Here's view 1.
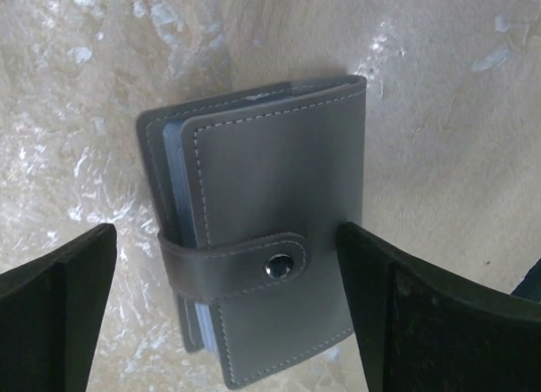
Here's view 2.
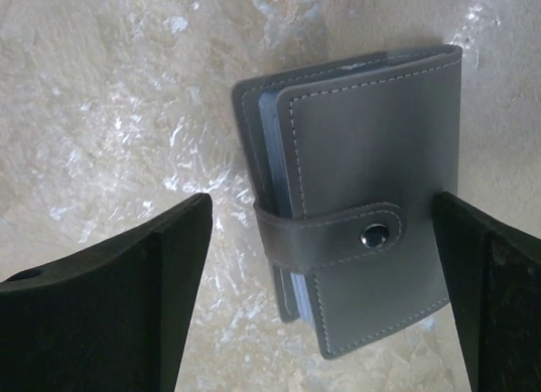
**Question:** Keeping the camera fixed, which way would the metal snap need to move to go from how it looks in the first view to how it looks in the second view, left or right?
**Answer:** right

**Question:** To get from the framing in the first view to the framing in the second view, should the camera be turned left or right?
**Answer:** left

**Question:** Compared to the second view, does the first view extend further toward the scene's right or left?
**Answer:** right

